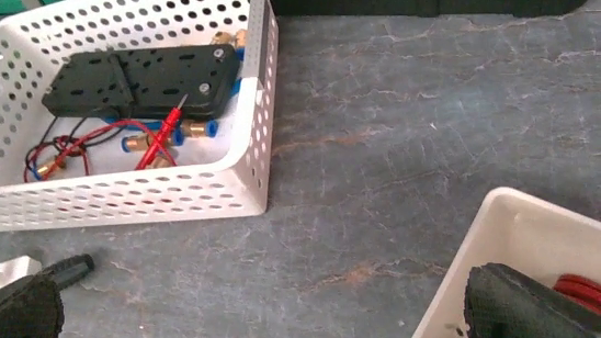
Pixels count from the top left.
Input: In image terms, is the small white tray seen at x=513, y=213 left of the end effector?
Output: no
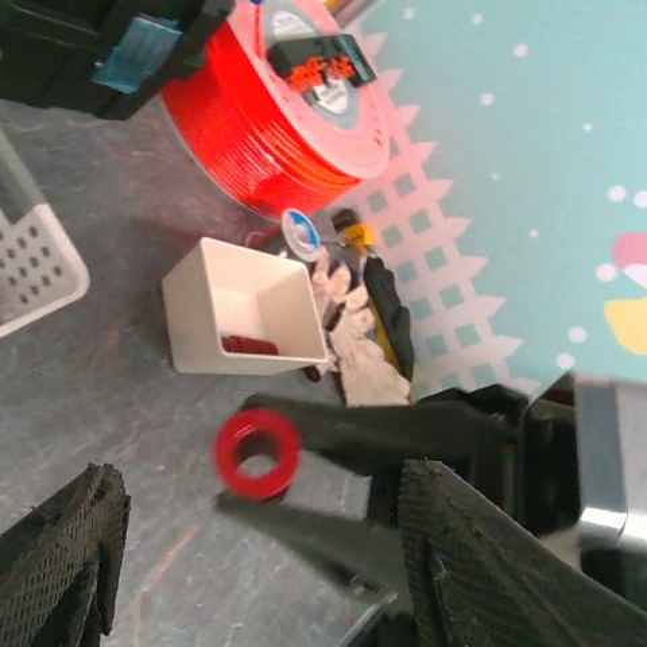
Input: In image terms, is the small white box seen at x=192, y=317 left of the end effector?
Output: yes
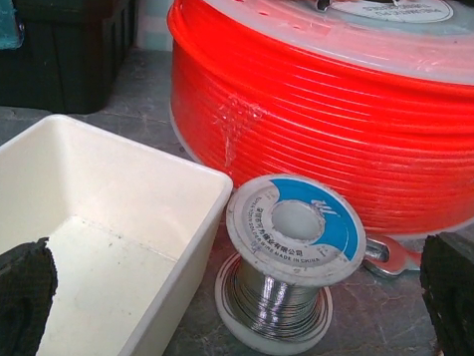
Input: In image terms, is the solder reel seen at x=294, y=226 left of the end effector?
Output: no
